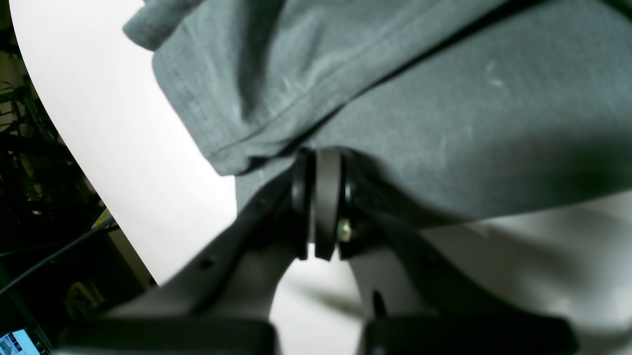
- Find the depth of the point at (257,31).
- 4.0 inches
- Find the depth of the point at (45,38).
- 7.5 inches
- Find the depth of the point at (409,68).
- 3.6 inches
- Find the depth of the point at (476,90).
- 3.2 inches
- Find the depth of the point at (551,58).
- 2.8 inches
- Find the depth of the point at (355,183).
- 3.7 inches
